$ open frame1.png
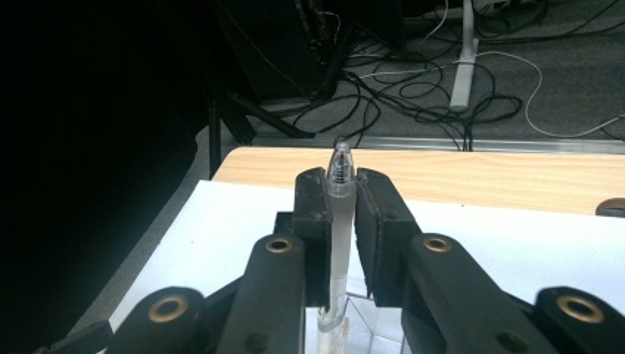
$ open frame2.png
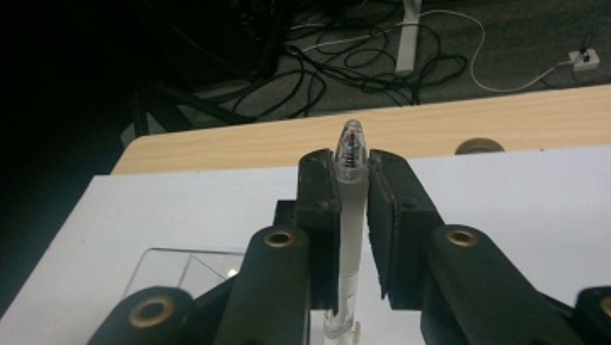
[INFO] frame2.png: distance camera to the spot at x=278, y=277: 0.06 m
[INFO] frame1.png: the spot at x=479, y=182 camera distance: 0.39 m
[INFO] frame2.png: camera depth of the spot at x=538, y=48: 1.23 m
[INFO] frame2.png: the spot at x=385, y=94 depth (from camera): 1.37 m
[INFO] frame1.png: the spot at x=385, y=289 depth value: 0.08 m
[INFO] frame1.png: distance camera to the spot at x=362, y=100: 1.55 m
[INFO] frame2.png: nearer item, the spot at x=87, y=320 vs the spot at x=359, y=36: The spot at x=87, y=320
